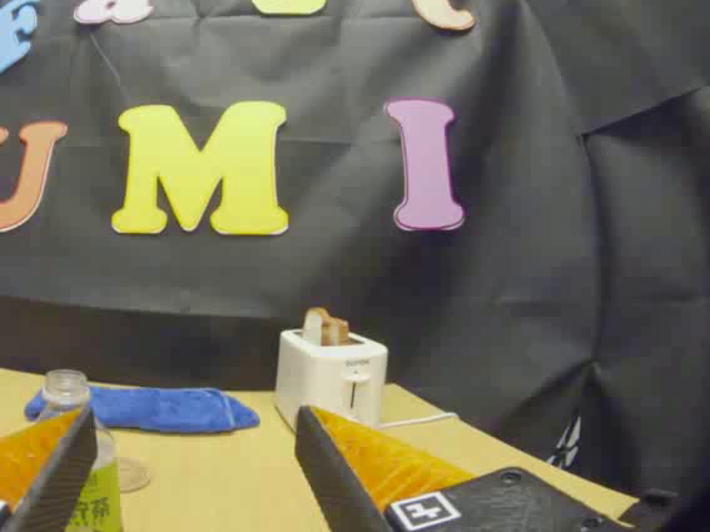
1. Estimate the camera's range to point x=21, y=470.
7.0 centimeters
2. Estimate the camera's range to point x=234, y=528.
29.9 centimeters
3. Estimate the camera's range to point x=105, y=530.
17.5 centimeters
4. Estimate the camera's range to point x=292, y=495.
38.4 centimeters
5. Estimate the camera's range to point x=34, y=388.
52.3 centimeters
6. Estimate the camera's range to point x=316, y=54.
80.4 centimeters
